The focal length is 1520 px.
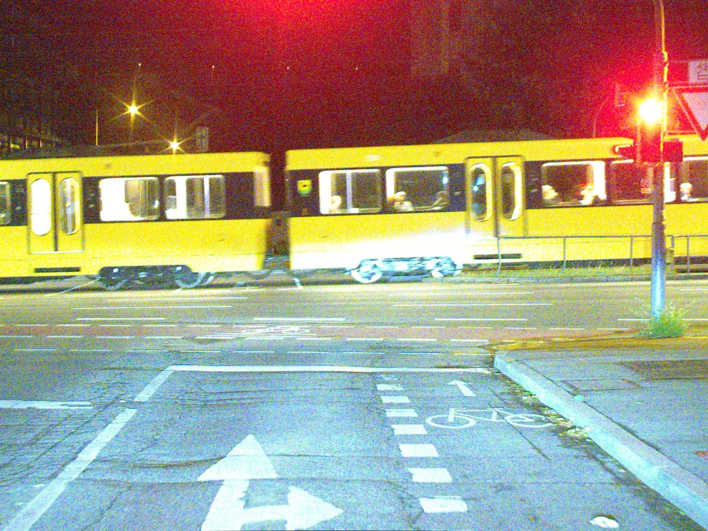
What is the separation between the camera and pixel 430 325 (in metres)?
23.3

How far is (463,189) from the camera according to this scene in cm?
3770

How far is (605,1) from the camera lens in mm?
69343

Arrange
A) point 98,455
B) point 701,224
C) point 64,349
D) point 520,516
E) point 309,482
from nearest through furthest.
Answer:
point 520,516 → point 309,482 → point 98,455 → point 64,349 → point 701,224

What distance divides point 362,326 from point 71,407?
10890 mm

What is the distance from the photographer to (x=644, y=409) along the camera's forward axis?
37.4 feet

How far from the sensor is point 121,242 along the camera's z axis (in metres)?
38.5

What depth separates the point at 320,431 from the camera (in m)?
11.0

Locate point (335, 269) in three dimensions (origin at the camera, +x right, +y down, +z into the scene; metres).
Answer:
(-0.47, 0.11, 38.57)

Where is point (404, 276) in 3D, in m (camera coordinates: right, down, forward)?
(1.27, 0.28, 38.46)

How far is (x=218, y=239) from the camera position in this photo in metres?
38.3

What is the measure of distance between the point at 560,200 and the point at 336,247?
18.6 ft

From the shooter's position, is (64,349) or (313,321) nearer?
(64,349)

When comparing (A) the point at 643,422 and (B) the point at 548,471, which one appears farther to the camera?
(A) the point at 643,422

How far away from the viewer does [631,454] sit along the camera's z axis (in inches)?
386

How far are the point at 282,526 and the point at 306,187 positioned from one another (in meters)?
30.8

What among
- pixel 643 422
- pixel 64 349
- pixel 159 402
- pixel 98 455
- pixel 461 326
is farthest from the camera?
pixel 461 326

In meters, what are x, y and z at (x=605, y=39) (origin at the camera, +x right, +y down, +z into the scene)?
(11.50, -10.26, 69.53)

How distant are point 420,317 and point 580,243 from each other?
13262 mm

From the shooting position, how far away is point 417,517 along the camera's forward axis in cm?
790

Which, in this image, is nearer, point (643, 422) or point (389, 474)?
point (389, 474)

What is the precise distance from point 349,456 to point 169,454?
1.20 m

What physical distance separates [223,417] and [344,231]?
85.6 feet
